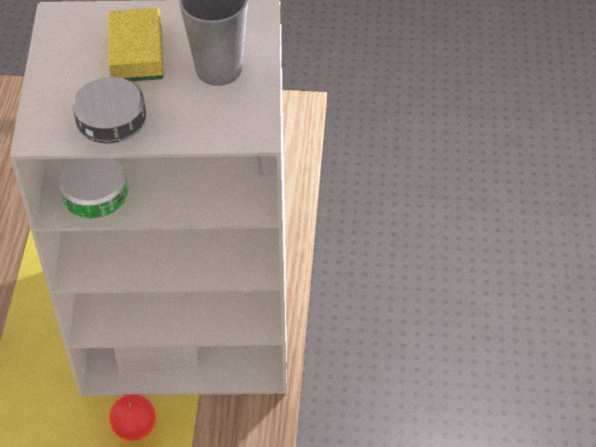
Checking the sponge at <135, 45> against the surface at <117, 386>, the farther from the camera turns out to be the surface at <117, 386>.
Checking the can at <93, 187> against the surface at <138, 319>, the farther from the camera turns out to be the surface at <138, 319>.
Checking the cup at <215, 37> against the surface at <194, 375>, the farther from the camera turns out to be the surface at <194, 375>.
